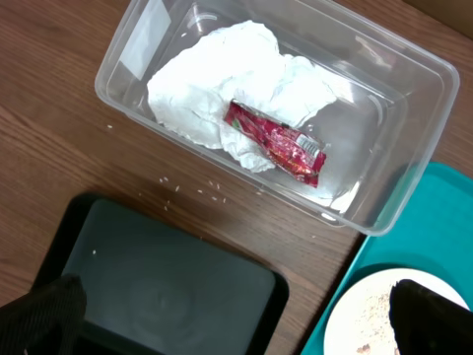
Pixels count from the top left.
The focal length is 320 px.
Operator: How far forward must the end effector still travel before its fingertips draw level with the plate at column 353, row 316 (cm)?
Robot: 20.7 cm
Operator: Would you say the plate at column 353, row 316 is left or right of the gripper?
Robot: right
